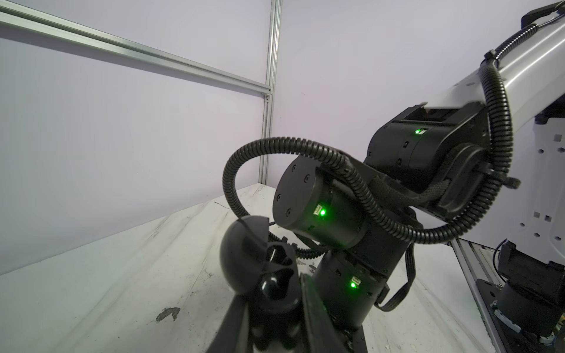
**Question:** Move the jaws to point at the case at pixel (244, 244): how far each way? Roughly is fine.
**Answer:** 1cm to the left, 3cm up

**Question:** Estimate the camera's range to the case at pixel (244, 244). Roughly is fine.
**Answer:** 8cm

